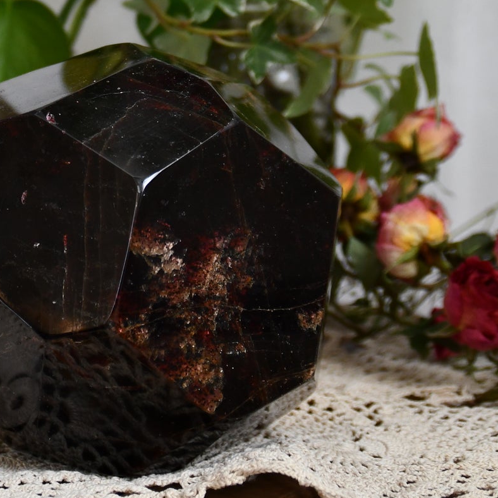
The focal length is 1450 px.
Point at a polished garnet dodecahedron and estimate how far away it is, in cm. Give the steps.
Pixel: (134, 262)
Opposite edges: (93, 467), (175, 60)
Apparent span = √((175 − 93)² + (467 − 60)²) = 415 px
Physical span ≈ 11.8 cm
Depth = focal length × physical span ÷ apparent span = 1450 × 11.8 ÷ 415 = 41.2 cm
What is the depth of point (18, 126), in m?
0.414
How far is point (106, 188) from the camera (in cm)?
40.0
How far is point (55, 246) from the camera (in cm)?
40.4
